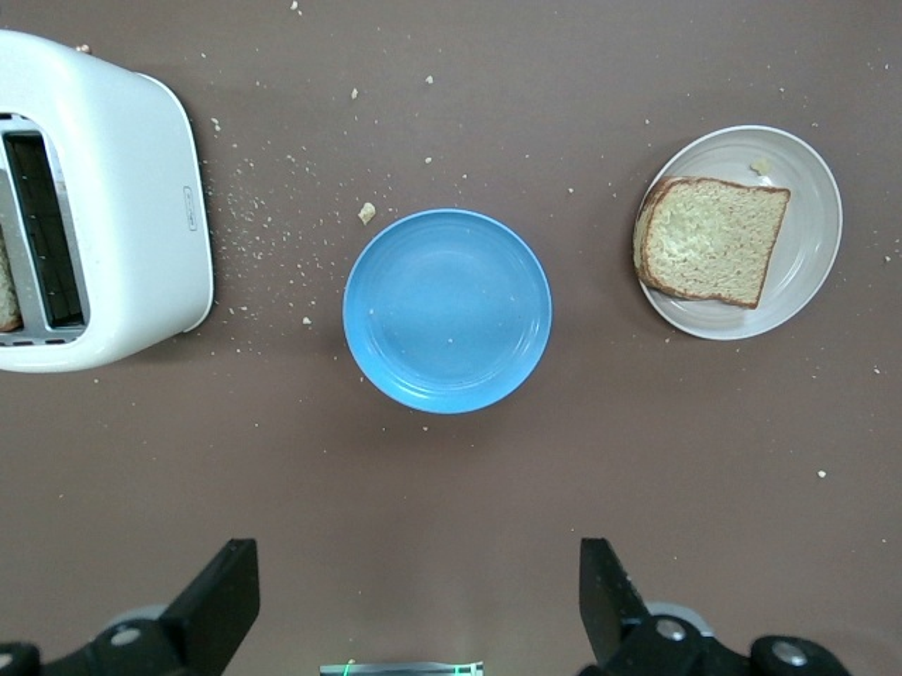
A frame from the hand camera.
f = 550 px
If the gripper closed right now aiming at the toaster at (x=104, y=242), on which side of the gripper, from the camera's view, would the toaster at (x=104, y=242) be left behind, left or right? Left.
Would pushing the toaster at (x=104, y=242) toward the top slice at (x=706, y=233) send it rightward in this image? Yes.
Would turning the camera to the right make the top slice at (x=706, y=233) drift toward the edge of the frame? No.
